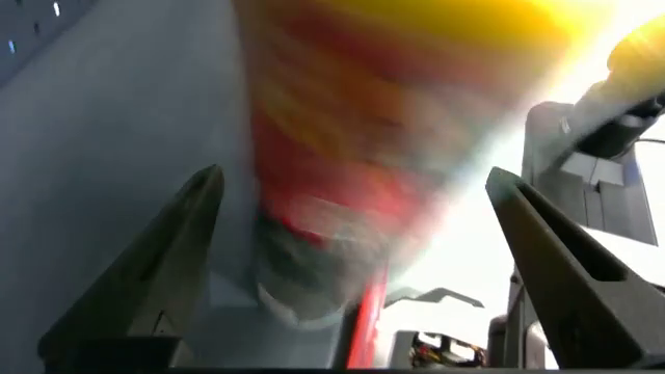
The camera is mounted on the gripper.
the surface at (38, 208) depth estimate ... 8 in
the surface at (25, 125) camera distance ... 9 in
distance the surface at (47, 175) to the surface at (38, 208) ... 1 in
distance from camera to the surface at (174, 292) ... 3 in
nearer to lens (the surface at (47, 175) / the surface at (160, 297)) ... the surface at (160, 297)
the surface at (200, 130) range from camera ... 10 in
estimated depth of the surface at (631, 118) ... 16 in
